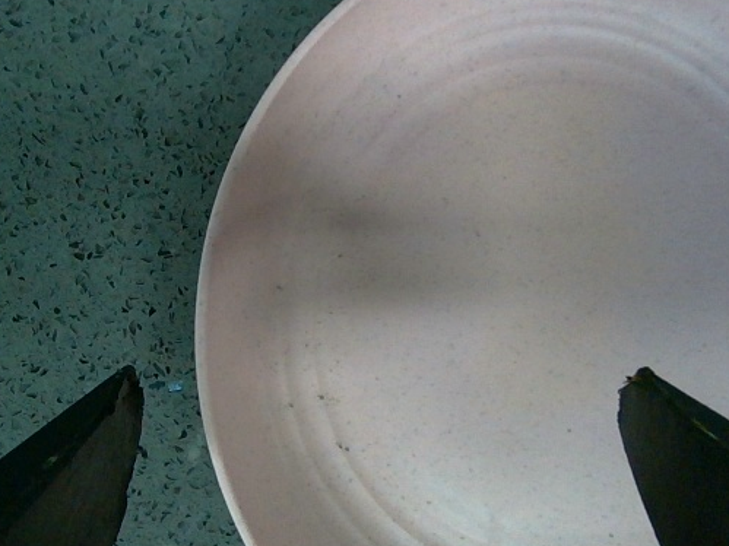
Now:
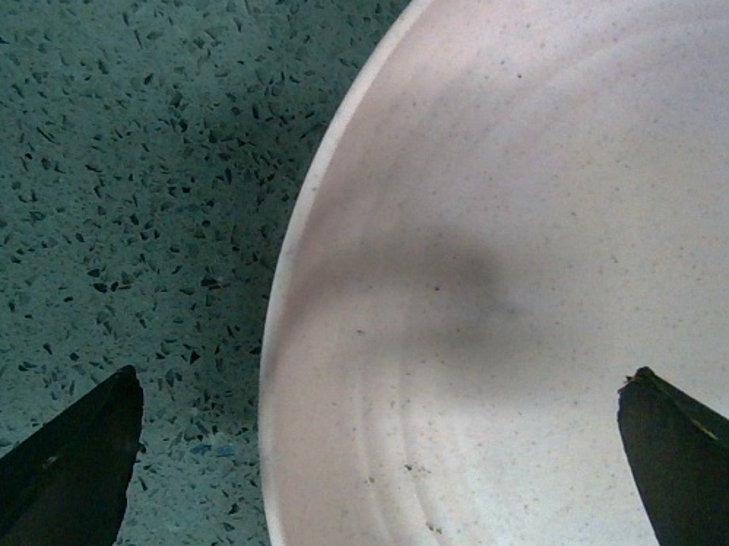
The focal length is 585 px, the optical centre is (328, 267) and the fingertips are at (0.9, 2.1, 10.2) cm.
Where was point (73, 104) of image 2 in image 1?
[61, 116]
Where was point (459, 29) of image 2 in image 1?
[347, 61]
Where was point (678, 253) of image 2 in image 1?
[527, 229]
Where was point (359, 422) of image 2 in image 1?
[280, 359]
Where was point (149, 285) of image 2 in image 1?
[117, 254]
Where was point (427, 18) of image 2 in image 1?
[318, 53]
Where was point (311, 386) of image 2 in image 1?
[240, 327]
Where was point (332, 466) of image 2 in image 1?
[258, 392]
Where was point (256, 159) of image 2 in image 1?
[201, 159]
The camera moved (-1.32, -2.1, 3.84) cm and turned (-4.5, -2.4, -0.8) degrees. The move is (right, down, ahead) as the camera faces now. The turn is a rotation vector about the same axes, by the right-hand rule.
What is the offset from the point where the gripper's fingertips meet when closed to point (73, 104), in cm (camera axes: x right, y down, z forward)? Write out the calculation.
Match in image 1: (61, 116)
Lens distortion: small
Corrected for the turn = (61, 116) rotated by (4.5, 2.4, 0.8) degrees = (87, 66)
Shift in y = 66 - 104 = -38 px
Pixels from centre = 66 - 267 = -201 px
Depth = (focal length * move down - pixels from centre * move ahead) / shift = (585 * (-2.1) - (-201) * 3.84) / (-38) = (-1228.5 - (-771.84)) / (-38) = -456.66 / (-38) = 12.0 cm
Right of the camera = (x - centre x) * depth / focal length = (73 - 328) * 12.0 / 585 = -5.2 cm
Down from the camera = (y - centre y) * depth / focal length = (104 - 267) * 12.0 / 585 = -3.3 cm
Offset = (right, down, depth) - fingertips = (-5.2, -3.3, 12.0) - (0.9, 2.1, 10.2) = (-6.1, -5.4, 1.8) cm
Is that point where the fingertips would close? no
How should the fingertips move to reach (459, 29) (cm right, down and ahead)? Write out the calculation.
Match in image 1: (347, 61)
Lens distortion: small
Corrected for the turn = (347, 61) rotated by (4.5, 2.4, 0.8) degrees = (376, 8)
Shift in x = 376 - 459 = -83 px
Pixels from centre = 376 - 328 = 48 px
Depth = (focal length * move right - pixels from centre * move ahead) / shift = (585 * (-1.32) - 48 * 3.84) / (-83) = (-772.2 - 184.32) / (-83) = -956.52 / (-83) = 11.5 cm
Right of the camera = (x - centre x) * depth / focal length = (459 - 328) * 11.5 / 585 = 2.6 cm
Down from the camera = (y - centre y) * depth / focal length = (29 - 267) * 11.5 / 585 = -4.7 cm
Offset = (right, down, depth) - fingertips = (2.6, -4.7, 11.5) - (0.9, 2.1, 10.2) = (1.7, -6.8, 1.3) cm
Is that point where the fingertips would close? no
